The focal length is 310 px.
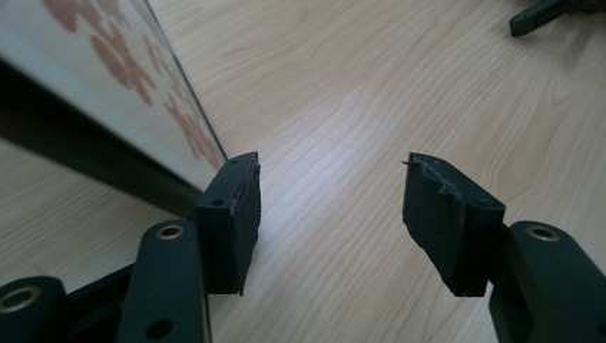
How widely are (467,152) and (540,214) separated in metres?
0.061

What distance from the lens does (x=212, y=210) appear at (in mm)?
73

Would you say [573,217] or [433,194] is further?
[573,217]

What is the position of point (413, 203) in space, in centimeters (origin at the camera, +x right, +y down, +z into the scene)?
(3.5, 1.0, 9.9)

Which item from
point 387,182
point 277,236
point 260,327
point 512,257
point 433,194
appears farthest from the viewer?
point 387,182

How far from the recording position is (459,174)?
88mm

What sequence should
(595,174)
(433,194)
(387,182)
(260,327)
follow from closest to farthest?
(433,194), (260,327), (387,182), (595,174)

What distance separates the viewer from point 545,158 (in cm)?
23.4

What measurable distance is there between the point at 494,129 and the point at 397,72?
0.290 feet

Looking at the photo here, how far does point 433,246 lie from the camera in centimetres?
8.6

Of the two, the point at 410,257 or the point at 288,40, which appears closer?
the point at 410,257

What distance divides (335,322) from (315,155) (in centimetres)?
10.1

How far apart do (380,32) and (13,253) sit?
304 millimetres

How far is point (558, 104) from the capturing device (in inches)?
10.49

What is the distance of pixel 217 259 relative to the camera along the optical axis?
7.5 cm

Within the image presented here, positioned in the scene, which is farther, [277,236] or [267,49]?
[267,49]

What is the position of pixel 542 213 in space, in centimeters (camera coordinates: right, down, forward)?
(16.1, 2.8, 20.8)

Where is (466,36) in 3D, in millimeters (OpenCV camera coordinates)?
(158, -130, 298)

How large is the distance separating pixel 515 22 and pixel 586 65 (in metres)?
0.084

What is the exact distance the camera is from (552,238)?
6.5 cm

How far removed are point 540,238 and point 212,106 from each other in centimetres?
19.9

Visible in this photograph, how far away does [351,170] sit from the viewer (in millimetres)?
206

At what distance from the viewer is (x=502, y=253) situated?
69 mm
